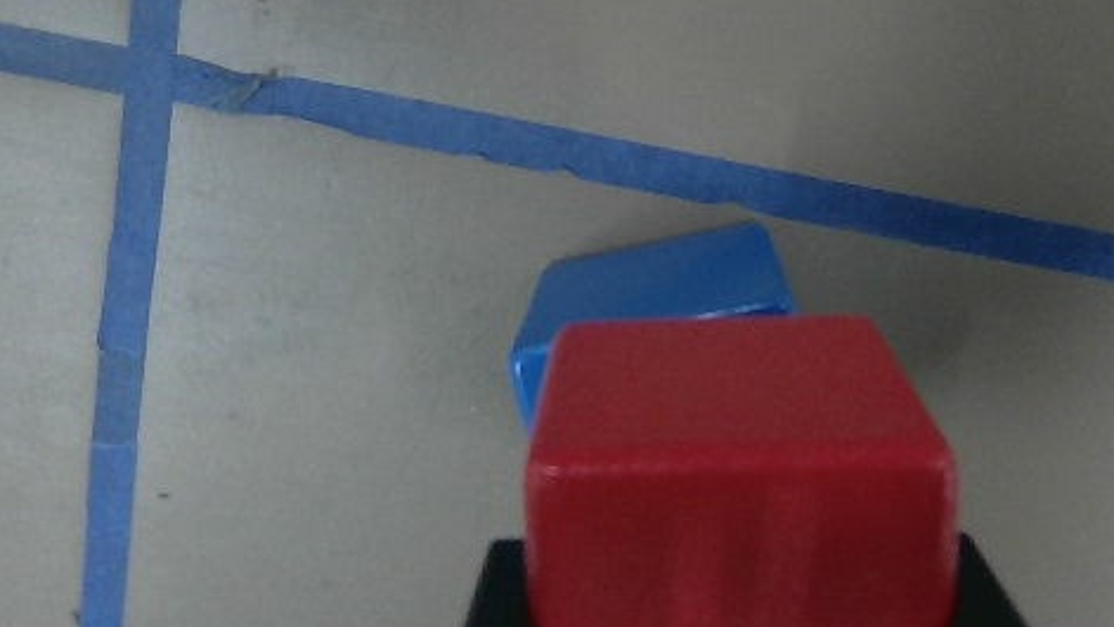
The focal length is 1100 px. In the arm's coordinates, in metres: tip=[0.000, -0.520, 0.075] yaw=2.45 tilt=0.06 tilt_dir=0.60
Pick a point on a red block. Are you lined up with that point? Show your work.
Red block: pixel (743, 481)
Where the gripper would land: (726, 594)
Gap right in the picture ≈ 0.001 m
Gap up in the picture ≈ 0.028 m
Picture right, in the arm's axes = (cos(yaw), sin(yaw)) = (cos(2.45), sin(2.45)) = (-0.770, 0.638)
Picture up, in the arm's axes = (-sin(yaw), cos(yaw)) = (-0.638, -0.770)
Move = gap right × picture right + gap up × picture up = 0.001 × (-0.770, 0.638) + 0.028 × (-0.638, -0.770) = (-0.019, -0.021) m
Goal = tip + move = (0.000, -0.520) + (-0.019, -0.021) = (-0.019, -0.541) m
Length of the move = √((-0.019)² + (-0.021)²) = 0.028 m
Lined up (within 0.02 m)? 0.028 ≥ 0.02, so no
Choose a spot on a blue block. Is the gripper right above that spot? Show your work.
Blue block: pixel (717, 270)
Where the gripper would land: (726, 594)
Gap right in the picture ≈ 0.001 m
Gap up in the picture ≈ 0.036 m
Picture right, in the arm's axes = (cos(yaw), sin(yaw)) = (cos(2.45), sin(2.45)) = (-0.770, 0.638)
Picture up, in the arm's axes = (-sin(yaw), cos(yaw)) = (-0.638, -0.770)
Move = gap right × picture right + gap up × picture up = 0.001 × (-0.770, 0.638) + 0.036 × (-0.638, -0.770) = (-0.024, -0.027) m
Goal = tip + move = (0.000, -0.520) + (-0.024, -0.027) = (-0.024, -0.547) m
Length of the move = √((-0.024)² + (-0.027)²) = 0.036 m
Lined up (within 0.02 m)? 0.036 ≥ 0.02, so no
